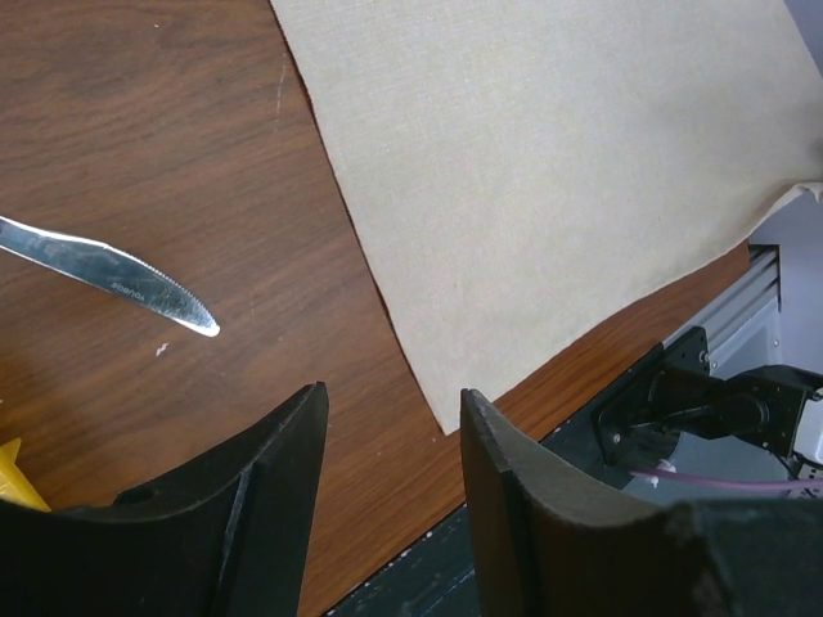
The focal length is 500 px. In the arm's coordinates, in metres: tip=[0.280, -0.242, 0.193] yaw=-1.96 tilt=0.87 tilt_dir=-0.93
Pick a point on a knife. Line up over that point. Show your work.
Knife: pixel (93, 262)
Going straight down, the gripper lands at: (243, 318)
Offset right in the picture: about -0.074 m
Offset up in the picture: about 0.033 m
Picture right, in the arm's axes = (cos(yaw), sin(yaw)) = (cos(-1.96), sin(-1.96)) = (-0.379, -0.925)
Picture up, in the arm's axes = (-sin(yaw), cos(yaw)) = (0.925, -0.379)
Move = offset right * picture right + offset up * picture up = -0.074 * (-0.379, -0.925) + 0.033 * (0.925, -0.379) = (0.059, 0.056) m
New position = tip + move = (0.280, -0.242) + (0.059, 0.056) = (0.339, -0.186) m
Length of the move = sqrt(0.059^2 + 0.056^2) = 0.081 m
Lined up before the move (within 0.02 m)? 0.081 >= 0.02, so no
